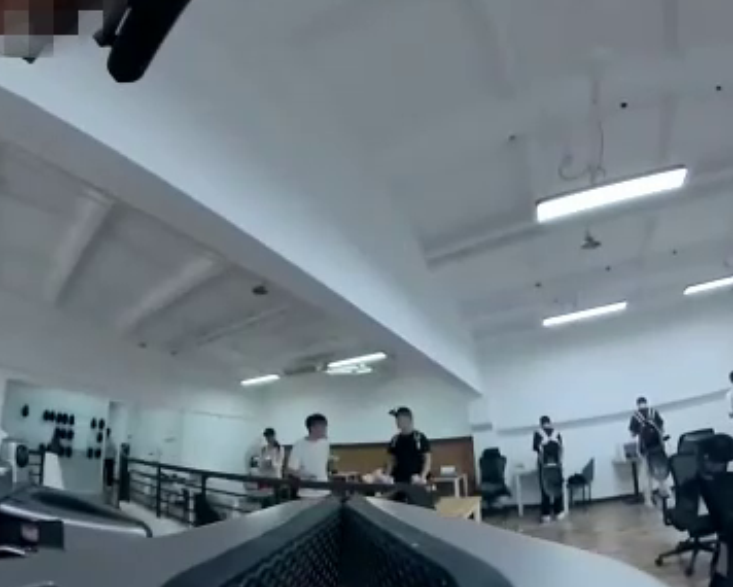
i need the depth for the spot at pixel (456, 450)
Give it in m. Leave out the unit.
5.386

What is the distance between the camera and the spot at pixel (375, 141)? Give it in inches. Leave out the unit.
105.9

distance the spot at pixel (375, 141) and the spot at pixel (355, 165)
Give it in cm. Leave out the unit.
37.3

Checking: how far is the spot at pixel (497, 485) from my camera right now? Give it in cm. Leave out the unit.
458.9

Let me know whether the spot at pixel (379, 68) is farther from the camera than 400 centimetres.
No

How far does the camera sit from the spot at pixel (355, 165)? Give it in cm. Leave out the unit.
254.5

